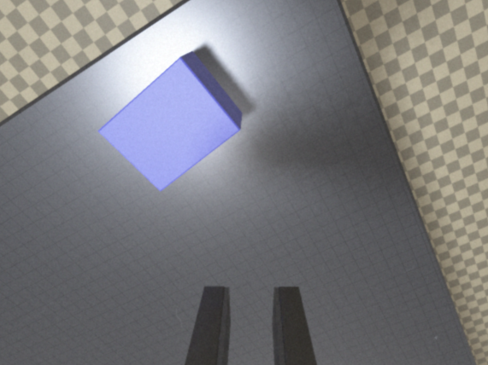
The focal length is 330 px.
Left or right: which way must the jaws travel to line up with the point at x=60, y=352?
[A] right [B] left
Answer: B
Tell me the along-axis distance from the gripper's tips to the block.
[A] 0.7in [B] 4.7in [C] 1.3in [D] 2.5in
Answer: D
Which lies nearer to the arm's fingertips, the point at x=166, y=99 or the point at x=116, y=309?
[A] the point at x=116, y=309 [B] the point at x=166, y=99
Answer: B
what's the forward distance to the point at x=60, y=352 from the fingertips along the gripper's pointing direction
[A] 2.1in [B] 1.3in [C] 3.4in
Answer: C
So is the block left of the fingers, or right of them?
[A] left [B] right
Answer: A
